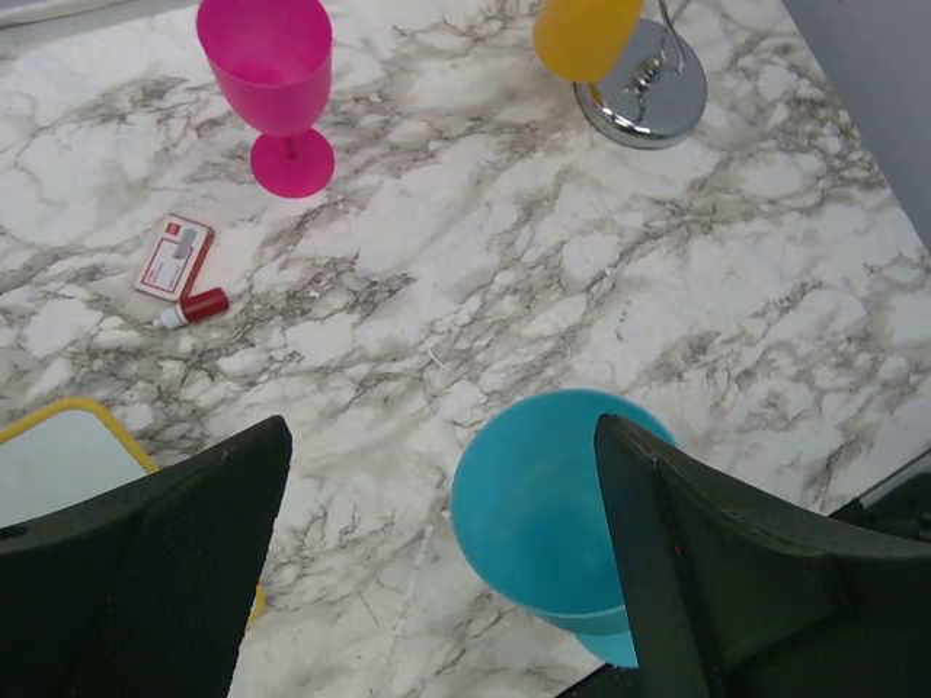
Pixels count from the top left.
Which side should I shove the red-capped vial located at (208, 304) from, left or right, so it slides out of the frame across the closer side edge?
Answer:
Right.
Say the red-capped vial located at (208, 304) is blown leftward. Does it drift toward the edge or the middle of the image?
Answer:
The edge.
